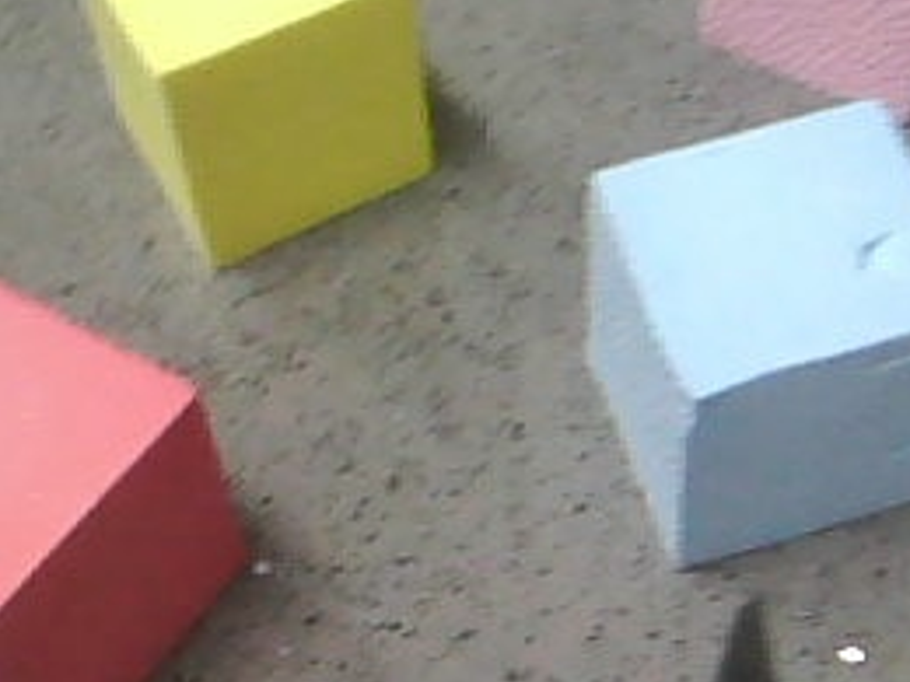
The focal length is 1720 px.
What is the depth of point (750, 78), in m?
0.438
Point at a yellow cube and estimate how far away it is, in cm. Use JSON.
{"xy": [253, 1], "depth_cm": 37.2}
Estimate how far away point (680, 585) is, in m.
0.351
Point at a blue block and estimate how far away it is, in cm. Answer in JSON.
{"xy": [796, 313], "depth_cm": 31.5}
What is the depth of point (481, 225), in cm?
41.3
